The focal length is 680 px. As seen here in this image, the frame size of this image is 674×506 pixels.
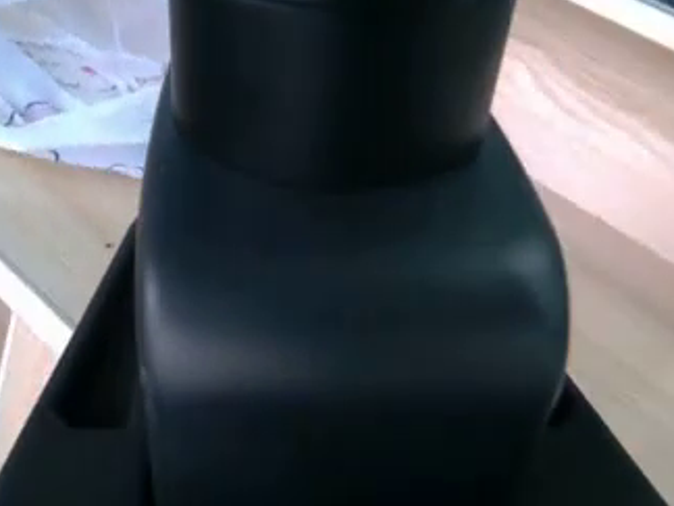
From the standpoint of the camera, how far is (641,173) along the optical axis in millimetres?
619

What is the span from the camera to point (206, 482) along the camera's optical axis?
64 mm

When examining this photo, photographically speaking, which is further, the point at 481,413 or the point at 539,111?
the point at 539,111

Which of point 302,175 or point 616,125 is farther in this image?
point 616,125

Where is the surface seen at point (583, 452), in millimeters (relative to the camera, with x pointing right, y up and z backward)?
(28, -23, -83)

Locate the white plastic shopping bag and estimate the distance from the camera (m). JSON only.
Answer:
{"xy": [28, 30], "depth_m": 0.504}

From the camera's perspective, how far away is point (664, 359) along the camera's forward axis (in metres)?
0.522

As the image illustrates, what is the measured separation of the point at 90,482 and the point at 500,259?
4.8 centimetres

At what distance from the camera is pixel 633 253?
61.9 centimetres

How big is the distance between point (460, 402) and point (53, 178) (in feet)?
1.126

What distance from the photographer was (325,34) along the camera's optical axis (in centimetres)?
5.7

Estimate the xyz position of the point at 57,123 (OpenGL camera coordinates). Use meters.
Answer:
(-0.153, 0.071, -0.358)

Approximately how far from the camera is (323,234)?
0.062 m

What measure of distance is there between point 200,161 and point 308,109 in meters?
0.013

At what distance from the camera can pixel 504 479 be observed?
0.227 feet

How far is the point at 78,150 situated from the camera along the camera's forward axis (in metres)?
0.362

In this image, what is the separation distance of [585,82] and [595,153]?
0.062m
